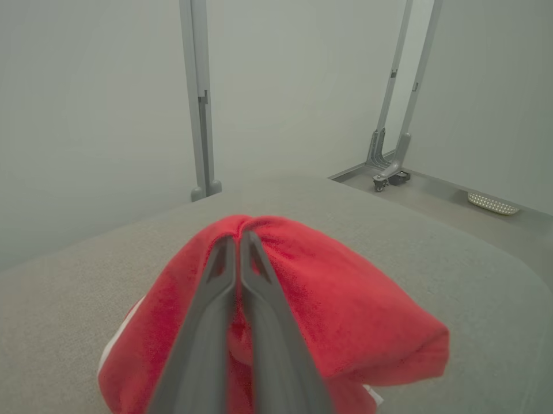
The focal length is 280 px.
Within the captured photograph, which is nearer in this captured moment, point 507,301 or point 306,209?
point 507,301

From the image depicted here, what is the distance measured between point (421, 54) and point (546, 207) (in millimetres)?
716

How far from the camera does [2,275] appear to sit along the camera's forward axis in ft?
1.056

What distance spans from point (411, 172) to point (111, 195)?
4.056ft

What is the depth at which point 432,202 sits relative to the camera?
49.16 inches

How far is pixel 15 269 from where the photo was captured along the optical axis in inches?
13.33

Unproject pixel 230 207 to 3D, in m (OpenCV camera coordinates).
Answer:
(-0.079, 0.001, 0.478)

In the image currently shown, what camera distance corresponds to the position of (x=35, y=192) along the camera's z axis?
1.731ft

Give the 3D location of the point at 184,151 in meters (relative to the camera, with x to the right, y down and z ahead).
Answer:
(-0.249, -0.150, 0.746)

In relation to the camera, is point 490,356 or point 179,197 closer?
point 490,356

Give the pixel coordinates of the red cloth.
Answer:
(334, 311)

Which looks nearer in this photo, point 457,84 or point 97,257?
point 97,257

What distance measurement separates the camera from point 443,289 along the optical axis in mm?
353

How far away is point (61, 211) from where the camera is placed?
0.577 metres

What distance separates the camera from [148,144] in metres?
0.670

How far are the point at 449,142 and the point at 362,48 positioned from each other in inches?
19.97

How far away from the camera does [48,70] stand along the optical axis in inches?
18.80

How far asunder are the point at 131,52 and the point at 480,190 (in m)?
1.286
